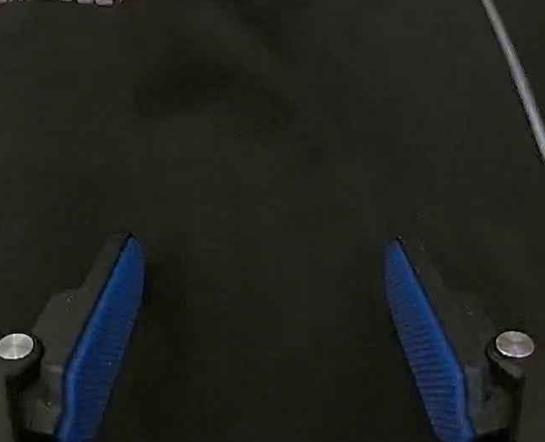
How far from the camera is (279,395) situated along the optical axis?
0.450 feet

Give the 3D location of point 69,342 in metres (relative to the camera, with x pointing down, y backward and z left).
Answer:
(0.021, -0.081, 0.033)

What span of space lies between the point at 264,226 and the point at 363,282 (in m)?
0.034

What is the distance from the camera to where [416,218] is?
6.10 inches

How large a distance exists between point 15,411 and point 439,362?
6.7 centimetres

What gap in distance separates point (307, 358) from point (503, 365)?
72 millimetres

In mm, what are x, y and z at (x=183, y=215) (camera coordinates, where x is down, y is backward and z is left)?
(-1, -157, 27)

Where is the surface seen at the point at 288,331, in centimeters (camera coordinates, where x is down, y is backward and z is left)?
(3.1, -14.3, -0.4)

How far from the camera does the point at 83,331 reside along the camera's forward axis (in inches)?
3.31

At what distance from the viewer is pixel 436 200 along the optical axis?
6.18 inches

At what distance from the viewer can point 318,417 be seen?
0.439 ft

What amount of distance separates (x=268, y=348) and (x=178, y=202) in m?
0.052

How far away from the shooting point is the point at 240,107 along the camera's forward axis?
166mm

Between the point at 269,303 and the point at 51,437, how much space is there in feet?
0.285

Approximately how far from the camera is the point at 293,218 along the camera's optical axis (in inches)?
6.12

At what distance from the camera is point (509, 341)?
0.260ft

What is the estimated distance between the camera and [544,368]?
0.238 feet
